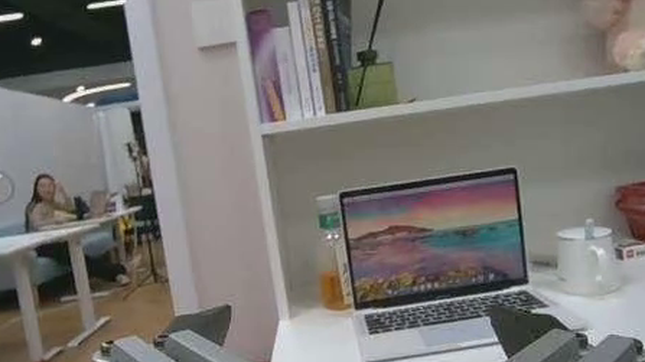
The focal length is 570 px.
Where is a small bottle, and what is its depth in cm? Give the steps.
Location: (328, 206)
Opposite edges: (326, 196), (333, 308)
Apparent span = sqrt((333 - 326)^2 + (308 - 196)^2) = 112 px
Actual span: about 20.2 cm
Depth = focal length * actual span / apparent span = 570 * 20.2 / 112 = 102.8 cm
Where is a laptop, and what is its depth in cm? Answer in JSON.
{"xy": [435, 244], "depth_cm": 94.4}
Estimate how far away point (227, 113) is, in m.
1.211
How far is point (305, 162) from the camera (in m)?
1.218
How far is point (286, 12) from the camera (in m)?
1.183
